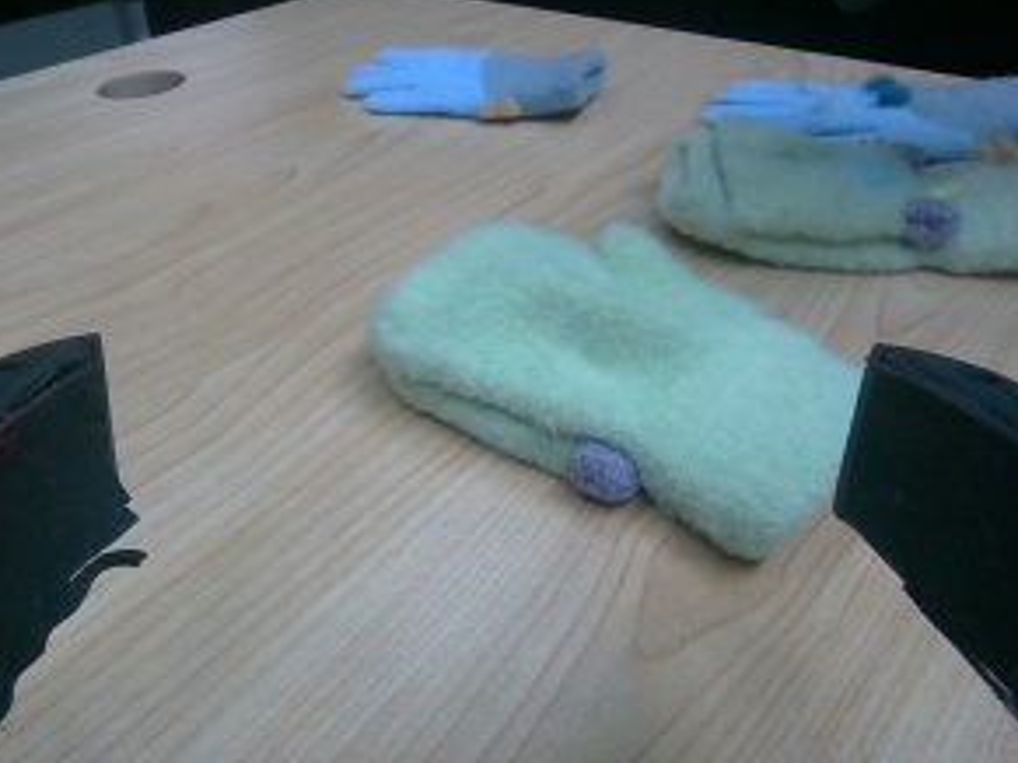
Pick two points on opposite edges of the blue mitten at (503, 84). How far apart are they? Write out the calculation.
True span ≈ 12.7 cm
Edges: (348, 81), (599, 87)
Apparent span = √((599 − 348)² + (87 − 81)²) = 251 px
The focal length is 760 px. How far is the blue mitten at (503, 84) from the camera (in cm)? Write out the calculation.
Depth = focal length × true span / apparent span = 760 × 12.7 / 251 = 38.5 cm
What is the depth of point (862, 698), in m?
0.129
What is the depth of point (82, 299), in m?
0.247
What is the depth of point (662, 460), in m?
0.158
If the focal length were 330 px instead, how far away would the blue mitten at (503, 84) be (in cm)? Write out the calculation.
Depth = focal length × true span / apparent span = 330 × 12.7 / 251 = 16.7 cm
